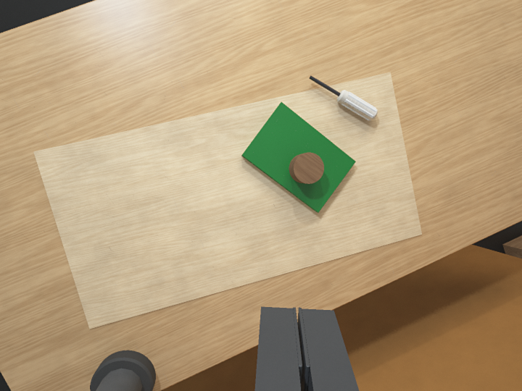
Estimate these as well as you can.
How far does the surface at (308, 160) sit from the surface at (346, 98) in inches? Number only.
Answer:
4.7
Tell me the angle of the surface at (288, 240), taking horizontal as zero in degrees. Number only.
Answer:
0
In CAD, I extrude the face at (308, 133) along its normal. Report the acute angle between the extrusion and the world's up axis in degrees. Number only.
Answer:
0
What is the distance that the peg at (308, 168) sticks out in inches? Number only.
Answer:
1.2
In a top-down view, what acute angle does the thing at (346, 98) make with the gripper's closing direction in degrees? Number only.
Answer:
26
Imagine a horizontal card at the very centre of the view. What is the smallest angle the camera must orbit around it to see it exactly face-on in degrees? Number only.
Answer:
8
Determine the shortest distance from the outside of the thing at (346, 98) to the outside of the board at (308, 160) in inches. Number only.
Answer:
2.2
